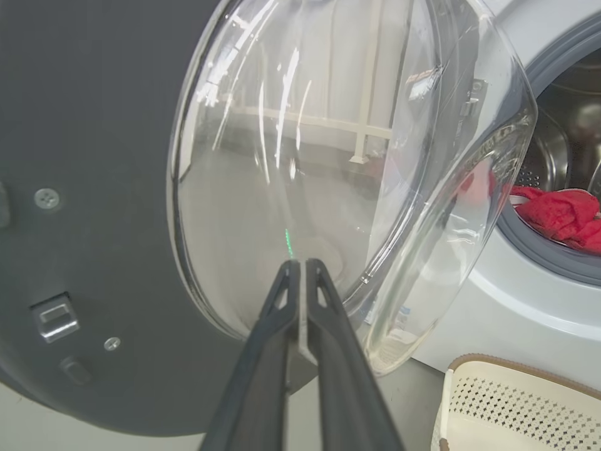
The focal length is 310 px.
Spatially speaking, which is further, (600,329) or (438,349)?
(438,349)

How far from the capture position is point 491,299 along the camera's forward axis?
0.451 m

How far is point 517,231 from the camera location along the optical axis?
40.9 cm

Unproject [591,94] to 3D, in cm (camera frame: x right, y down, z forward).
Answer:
(51.4, -23.2, 50.3)

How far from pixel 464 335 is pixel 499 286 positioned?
0.356 feet

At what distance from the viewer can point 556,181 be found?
0.589 meters

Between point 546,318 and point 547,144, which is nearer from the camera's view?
point 546,318

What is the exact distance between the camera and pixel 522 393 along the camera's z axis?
46.8 centimetres

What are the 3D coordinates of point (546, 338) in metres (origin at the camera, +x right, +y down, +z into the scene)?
(0.357, 0.164, 0.429)

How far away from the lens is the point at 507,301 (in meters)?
0.446

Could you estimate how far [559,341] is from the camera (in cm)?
42.0

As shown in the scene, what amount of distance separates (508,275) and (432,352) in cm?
21.0

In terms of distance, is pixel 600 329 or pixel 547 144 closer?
pixel 600 329

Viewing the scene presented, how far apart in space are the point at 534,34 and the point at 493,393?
0.517 metres

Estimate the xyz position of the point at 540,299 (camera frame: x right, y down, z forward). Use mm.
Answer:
(346, 108, 428)

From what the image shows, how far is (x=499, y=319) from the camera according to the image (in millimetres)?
457

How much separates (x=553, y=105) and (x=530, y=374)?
1.575 feet

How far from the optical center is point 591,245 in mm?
405

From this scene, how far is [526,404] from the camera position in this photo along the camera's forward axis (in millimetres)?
469

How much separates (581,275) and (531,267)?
56mm

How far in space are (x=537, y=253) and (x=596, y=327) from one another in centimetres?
13.1
